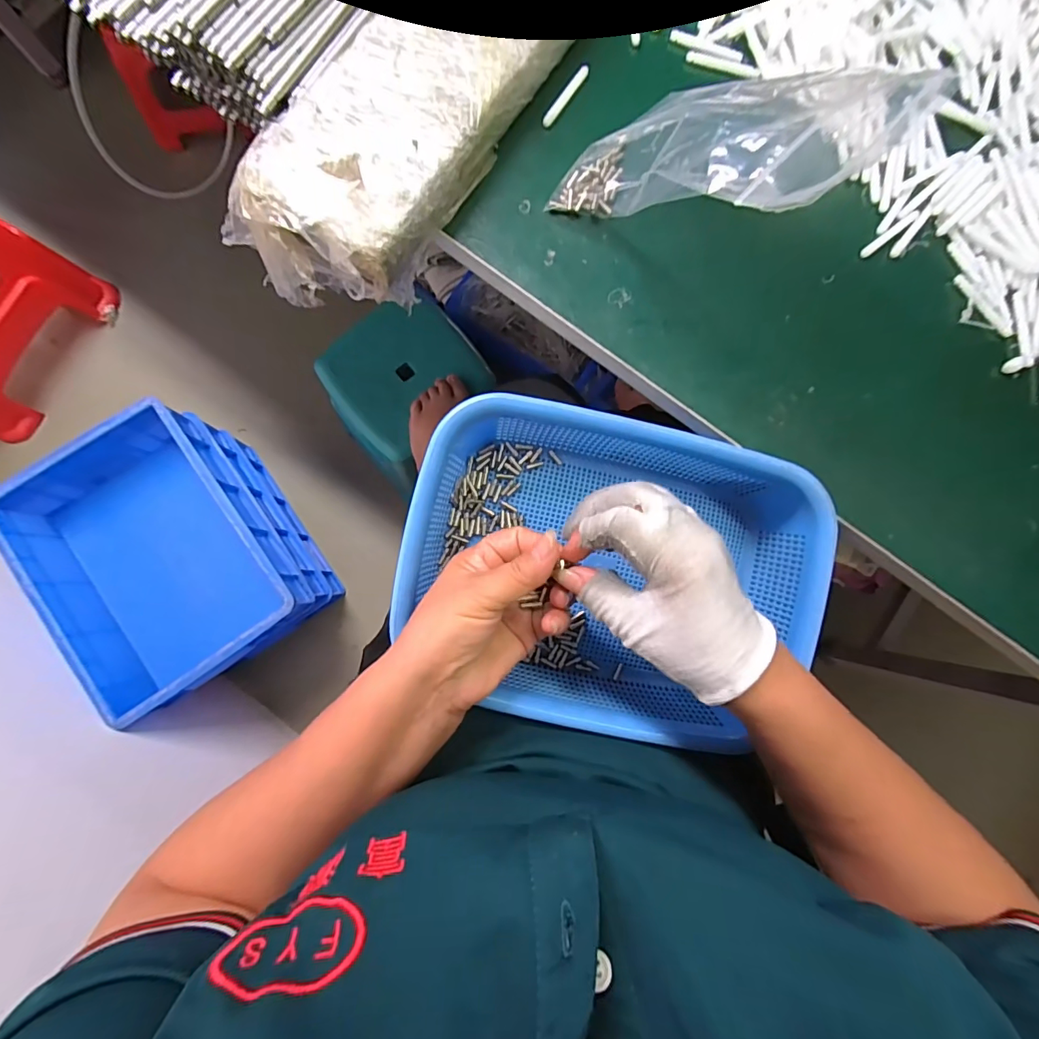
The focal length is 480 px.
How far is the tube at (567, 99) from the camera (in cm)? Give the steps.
Opposite edges: (588, 66), (543, 127)
True span ≈ 5.9 cm
Span in pixels = √((588 − 543)² + (127 − 66)²) = 76 px
Depth = focal length × true span ÷ span in pixels = 480 × 5.9 ÷ 76 = 37.3 cm
